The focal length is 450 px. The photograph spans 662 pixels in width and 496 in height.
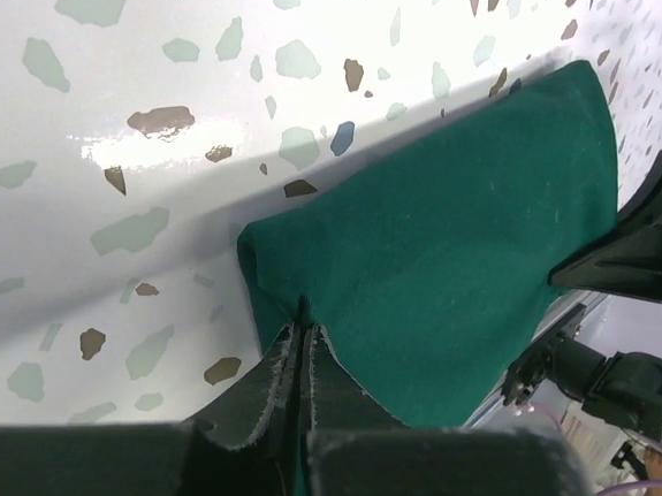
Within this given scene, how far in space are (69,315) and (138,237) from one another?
3.3 centimetres

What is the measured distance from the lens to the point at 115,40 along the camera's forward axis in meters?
0.12

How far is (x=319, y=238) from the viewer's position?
6.45 inches

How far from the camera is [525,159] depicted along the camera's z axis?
238mm

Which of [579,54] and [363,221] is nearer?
[363,221]

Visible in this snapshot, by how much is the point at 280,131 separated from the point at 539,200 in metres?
0.16

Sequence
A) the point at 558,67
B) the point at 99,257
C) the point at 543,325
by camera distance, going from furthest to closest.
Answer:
the point at 543,325
the point at 558,67
the point at 99,257

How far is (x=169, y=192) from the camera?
0.495ft

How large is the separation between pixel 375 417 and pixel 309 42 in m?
0.14

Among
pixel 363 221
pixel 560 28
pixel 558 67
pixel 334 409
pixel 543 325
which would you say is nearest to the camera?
pixel 334 409

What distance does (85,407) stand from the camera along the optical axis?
162mm

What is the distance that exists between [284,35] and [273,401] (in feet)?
0.41

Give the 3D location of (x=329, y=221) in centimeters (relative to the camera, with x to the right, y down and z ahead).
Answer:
(0.0, -1.0, 16.9)

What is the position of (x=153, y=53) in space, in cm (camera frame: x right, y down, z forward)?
(-5.2, -5.7, 13.0)

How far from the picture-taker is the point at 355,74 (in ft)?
0.61

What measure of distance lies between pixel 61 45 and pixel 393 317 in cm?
15.0

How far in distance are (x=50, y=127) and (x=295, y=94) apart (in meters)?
0.08

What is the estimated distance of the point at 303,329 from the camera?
0.13m

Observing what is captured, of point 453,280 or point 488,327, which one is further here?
point 488,327

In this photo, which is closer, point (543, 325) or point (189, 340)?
point (189, 340)

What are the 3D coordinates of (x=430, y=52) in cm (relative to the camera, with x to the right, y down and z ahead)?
(4.6, -9.2, 21.1)

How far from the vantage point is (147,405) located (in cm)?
18.1

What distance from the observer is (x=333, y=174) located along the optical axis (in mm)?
200
